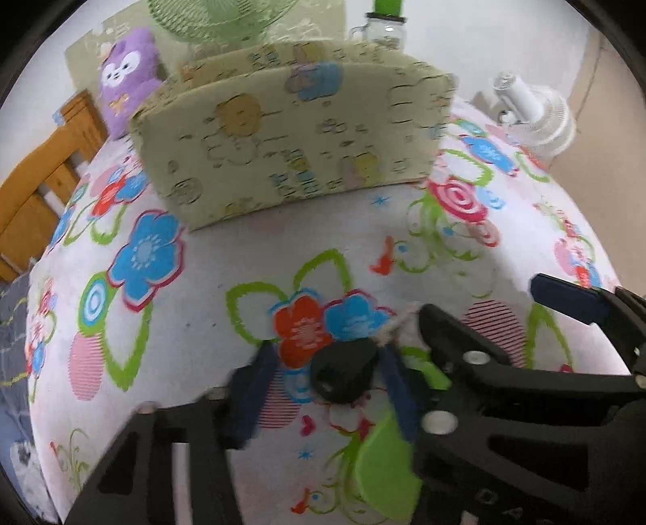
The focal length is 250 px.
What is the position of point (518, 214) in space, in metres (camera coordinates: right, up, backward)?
(0.181, 0.064, -0.176)

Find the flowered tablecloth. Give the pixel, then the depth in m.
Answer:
(201, 323), 0.132 m

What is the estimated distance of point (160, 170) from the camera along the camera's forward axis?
0.347 ft

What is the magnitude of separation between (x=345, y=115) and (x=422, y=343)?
13.2cm

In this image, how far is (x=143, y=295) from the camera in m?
0.140

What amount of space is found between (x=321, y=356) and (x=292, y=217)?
9.6 centimetres

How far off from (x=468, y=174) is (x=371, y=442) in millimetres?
237

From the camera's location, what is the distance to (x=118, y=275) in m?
0.147

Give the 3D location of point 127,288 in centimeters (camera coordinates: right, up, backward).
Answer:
(-14.9, -0.5, -14.2)

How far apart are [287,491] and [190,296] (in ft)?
0.415

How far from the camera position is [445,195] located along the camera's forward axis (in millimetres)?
180

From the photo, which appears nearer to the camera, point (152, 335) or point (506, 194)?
point (152, 335)

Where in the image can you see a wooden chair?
(32, 194)

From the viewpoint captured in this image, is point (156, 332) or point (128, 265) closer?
point (156, 332)

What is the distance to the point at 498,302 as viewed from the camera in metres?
0.137

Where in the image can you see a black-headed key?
(342, 375)

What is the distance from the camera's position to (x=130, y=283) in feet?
0.473

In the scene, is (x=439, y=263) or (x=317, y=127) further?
(x=439, y=263)

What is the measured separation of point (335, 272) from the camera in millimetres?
147

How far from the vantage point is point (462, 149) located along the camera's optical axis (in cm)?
21.9
